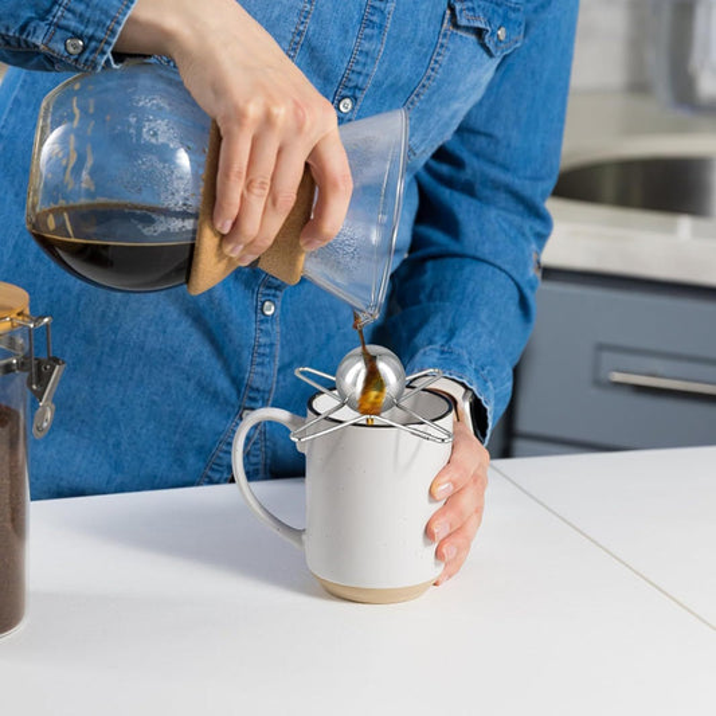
Input: Verify: width of the glass coffee carafe at (159, 187) > 5.9 centimetres? Write 1 for yes and 0 for no.
Output: 1
Input: How wide is the wooden handle on carafe at (211, 238), for grasping purposes in cm? Roughly is fine.
Output: 6 centimetres
Input: Length of the glass coffee carafe at (159, 187) (longest side) in cm? Roughly is fine.
Output: 21 centimetres
Input: In this image, is the metal sphere narrower than 10 centimetres? Write 1 for yes and 0 for no.
Output: 1
Input: Roughly how far is the white ceramic mug at (364, 497) from the glass coffee carafe at (159, 187) in the actual scene in cm? Roughly is fine.
Output: 23 centimetres
Input: From the camera, how far is the white ceramic mug in cm? Roughly is fine.
Output: 113 centimetres
